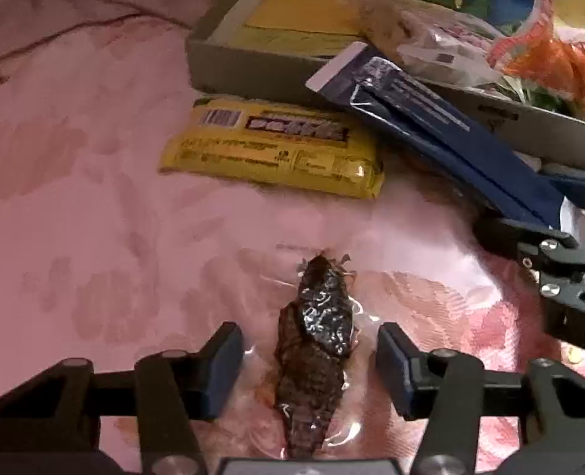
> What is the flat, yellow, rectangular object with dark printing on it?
A yellow packet
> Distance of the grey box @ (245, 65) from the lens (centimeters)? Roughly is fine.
25
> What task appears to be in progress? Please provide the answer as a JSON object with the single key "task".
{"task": "grasping a packaged item from a cloth-covered surface"}
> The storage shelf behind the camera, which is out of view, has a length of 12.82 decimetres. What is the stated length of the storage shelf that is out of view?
12.82 decimetres
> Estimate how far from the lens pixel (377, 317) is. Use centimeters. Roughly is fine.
17
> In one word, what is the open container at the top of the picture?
Box
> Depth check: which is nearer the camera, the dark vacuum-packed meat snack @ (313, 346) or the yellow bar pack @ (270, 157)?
dark vacuum-packed meat snack
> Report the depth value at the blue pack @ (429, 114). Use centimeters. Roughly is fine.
21
